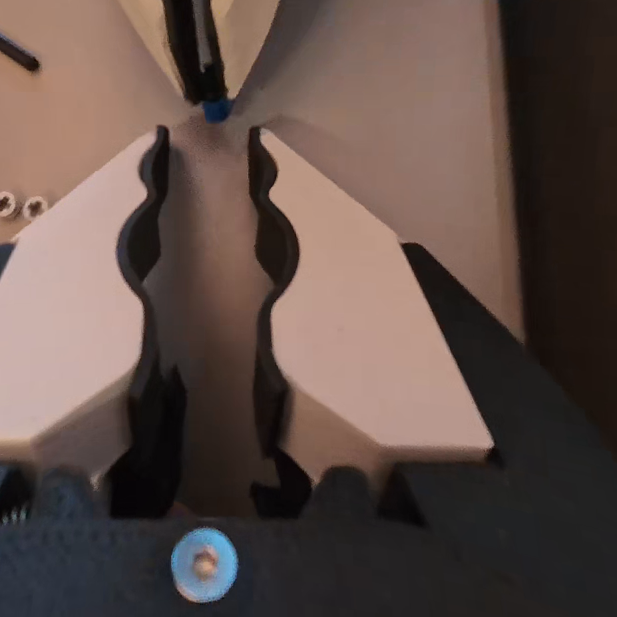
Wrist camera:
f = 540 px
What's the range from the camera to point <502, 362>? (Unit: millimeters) around 82 mm
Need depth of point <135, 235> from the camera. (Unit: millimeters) around 95 mm
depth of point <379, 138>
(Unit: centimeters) around 15.2 cm
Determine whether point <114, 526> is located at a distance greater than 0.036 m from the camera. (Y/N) Y
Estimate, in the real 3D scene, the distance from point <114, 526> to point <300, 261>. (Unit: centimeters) around 5.0 cm
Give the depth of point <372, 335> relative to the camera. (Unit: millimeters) around 82 mm
